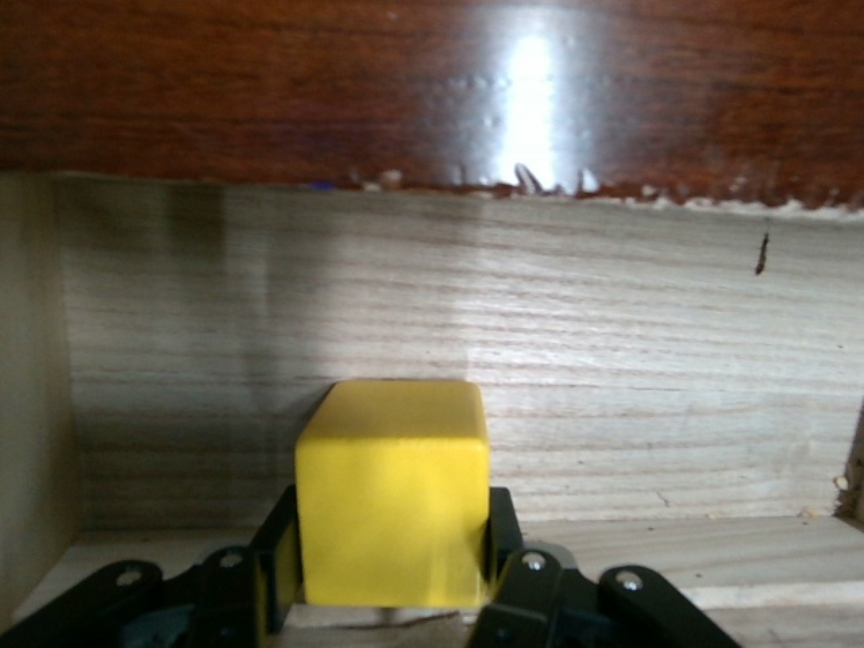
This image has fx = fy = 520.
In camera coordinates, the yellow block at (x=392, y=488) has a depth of 13.0cm.
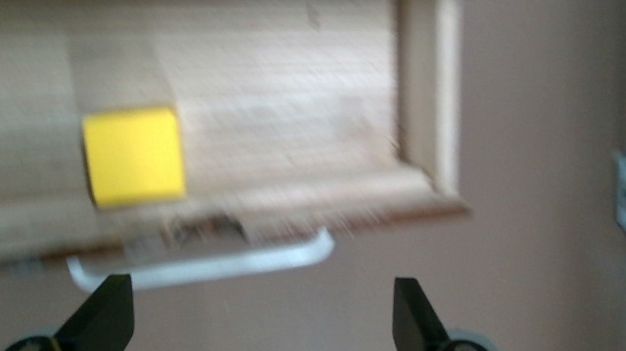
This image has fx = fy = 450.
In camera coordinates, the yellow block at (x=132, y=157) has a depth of 26.6cm.
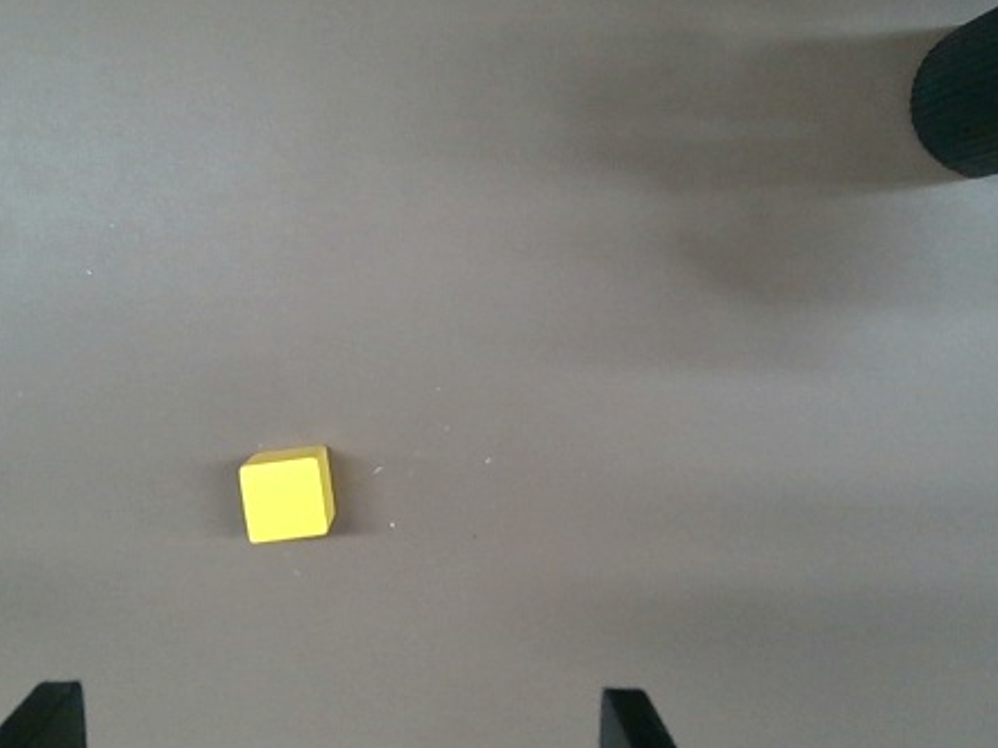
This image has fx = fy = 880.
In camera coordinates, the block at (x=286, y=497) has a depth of 53.7cm.
